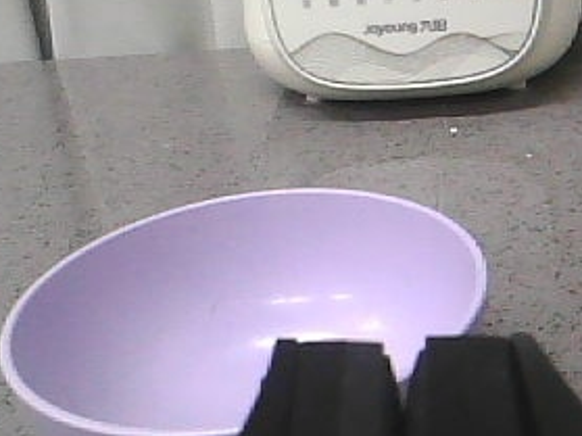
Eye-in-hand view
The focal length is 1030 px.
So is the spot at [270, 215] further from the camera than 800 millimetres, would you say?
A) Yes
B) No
B
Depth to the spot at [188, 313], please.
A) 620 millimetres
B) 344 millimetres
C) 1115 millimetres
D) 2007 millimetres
B
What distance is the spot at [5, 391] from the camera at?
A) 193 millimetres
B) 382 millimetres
B
